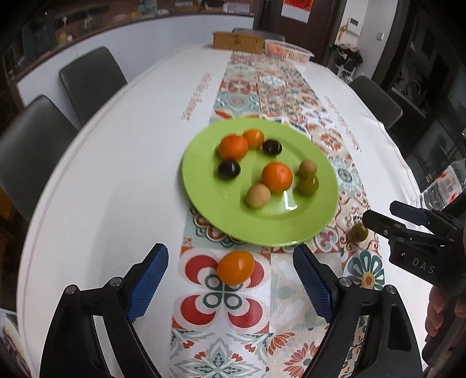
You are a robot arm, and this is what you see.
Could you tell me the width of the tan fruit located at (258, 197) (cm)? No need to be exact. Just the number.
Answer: 3
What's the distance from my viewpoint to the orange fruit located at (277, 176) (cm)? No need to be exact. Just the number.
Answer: 21
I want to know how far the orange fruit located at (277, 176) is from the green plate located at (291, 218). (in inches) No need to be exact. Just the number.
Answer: 2
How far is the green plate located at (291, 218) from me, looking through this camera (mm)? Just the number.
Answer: 206
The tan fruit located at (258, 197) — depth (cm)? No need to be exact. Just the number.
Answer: 20
